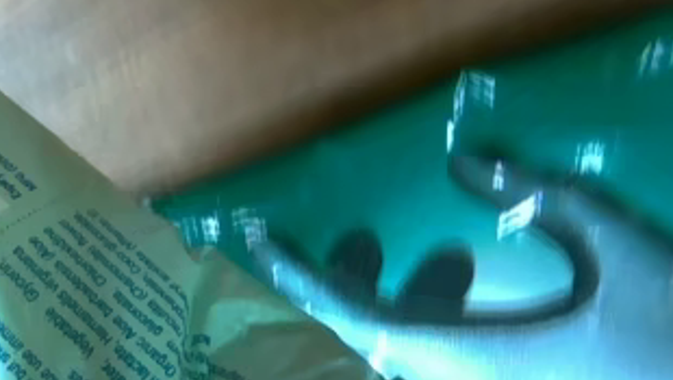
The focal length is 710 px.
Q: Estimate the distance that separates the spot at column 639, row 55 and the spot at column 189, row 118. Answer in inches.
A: roughly 3.8 in
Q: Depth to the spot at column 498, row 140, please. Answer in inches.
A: roughly 6.2 in
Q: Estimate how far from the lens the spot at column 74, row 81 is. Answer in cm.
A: roughly 16.6 cm
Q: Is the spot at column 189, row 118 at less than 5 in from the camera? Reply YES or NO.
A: NO
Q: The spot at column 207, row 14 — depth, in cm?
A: roughly 15.8 cm
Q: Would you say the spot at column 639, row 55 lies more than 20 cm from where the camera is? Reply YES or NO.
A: NO
